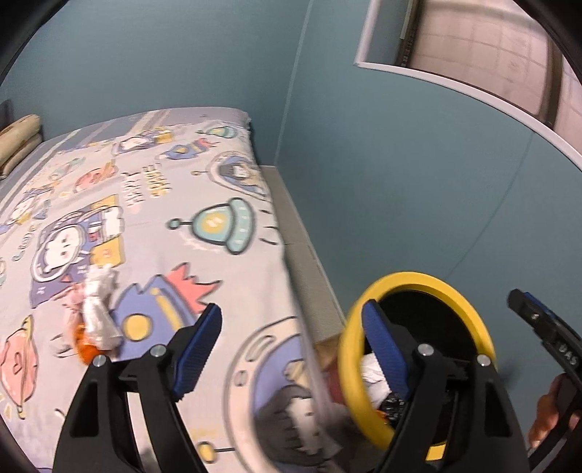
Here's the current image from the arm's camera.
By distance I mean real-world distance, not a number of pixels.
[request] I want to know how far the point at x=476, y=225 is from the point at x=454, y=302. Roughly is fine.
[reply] Approximately 170 millimeters.
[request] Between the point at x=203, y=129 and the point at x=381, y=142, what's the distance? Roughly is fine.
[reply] Just about 674 millimeters.
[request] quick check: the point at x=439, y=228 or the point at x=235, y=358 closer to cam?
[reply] It's the point at x=235, y=358.
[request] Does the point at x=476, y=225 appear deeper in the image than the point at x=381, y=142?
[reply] No.
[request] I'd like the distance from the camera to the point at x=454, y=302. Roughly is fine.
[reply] The camera is 287 millimeters from the point at x=454, y=302.
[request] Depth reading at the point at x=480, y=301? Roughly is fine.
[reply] 316 millimeters, roughly.
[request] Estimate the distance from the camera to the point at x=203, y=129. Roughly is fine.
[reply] Depth: 768 millimeters.
